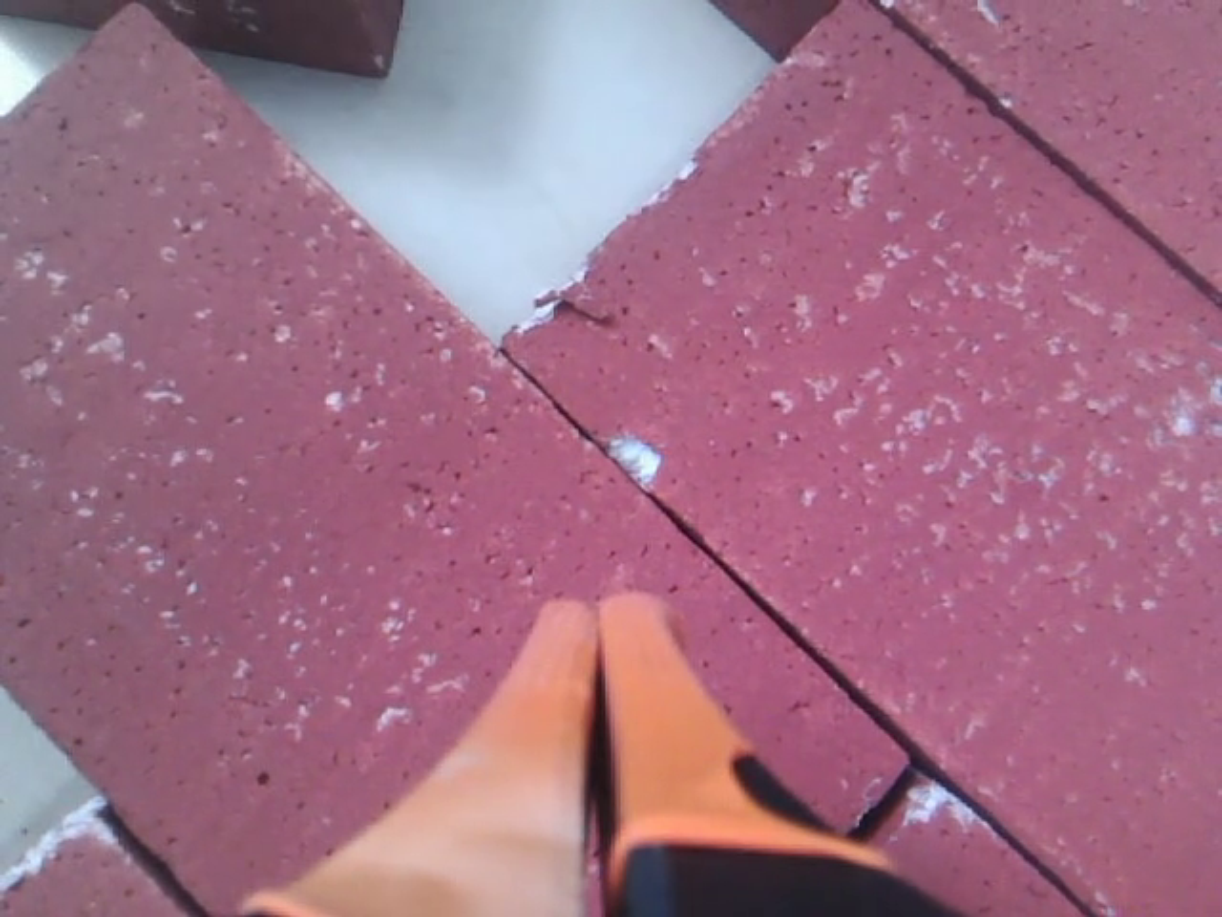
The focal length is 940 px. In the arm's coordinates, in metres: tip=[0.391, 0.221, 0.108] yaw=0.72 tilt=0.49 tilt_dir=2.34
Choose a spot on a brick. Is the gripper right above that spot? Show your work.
Brick: at (923, 390)
Spot straight below the gripper: (607, 619)
Gap right in the picture ≈ 0.068 m
Gap up in the picture ≈ 0.051 m
Picture right, in the arm's axes = (cos(yaw), sin(yaw)) = (cos(0.72), sin(0.72)) = (0.752, 0.659)
Picture up, in the arm's axes = (-sin(yaw), cos(yaw)) = (-0.659, 0.752)
Move = gap right × picture right + gap up × picture up = 0.068 × (0.752, 0.659) + 0.051 × (-0.659, 0.752) = (0.018, 0.083) m
Goal = tip + move = (0.391, 0.221) + (0.018, 0.083) = (0.409, 0.304) m
Length of the move = √(0.018² + 0.083²) = 0.085 m
Lined up (within 0.02 m)? 0.085 ≥ 0.02, so no
